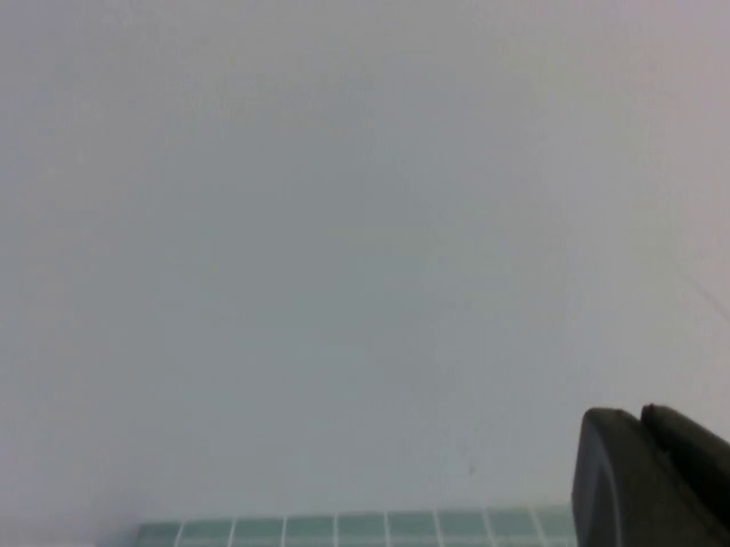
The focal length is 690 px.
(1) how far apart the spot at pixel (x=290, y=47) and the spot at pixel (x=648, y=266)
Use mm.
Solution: 329mm
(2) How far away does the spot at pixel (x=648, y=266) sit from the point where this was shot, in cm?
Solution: 56.6cm
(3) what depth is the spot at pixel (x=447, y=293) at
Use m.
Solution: 0.569m
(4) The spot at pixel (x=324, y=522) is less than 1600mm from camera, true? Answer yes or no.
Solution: Yes
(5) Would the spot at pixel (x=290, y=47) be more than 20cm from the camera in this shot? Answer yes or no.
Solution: Yes
